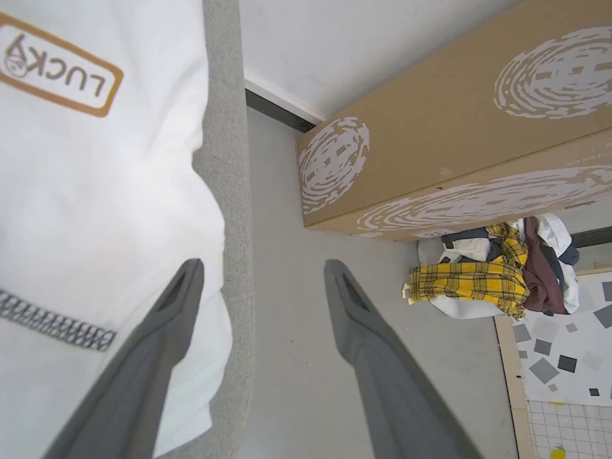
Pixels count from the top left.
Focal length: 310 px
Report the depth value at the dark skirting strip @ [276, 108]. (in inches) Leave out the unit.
28.5
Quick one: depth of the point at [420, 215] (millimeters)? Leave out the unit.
722
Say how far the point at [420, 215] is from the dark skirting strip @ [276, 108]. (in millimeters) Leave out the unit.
403
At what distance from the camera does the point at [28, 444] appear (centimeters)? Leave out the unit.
9.1
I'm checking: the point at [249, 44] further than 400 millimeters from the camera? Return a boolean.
true
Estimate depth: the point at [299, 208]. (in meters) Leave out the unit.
0.737
